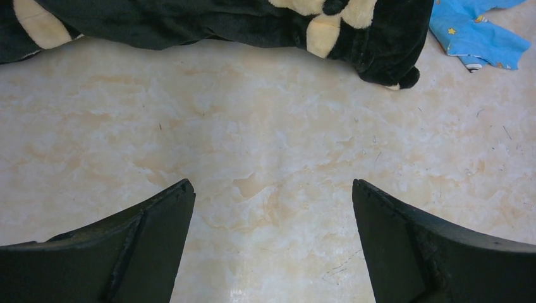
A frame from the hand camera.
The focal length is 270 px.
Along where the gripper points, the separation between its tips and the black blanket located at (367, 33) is 225 millimetres.
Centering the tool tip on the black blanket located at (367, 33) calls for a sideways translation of 109 millimetres right.
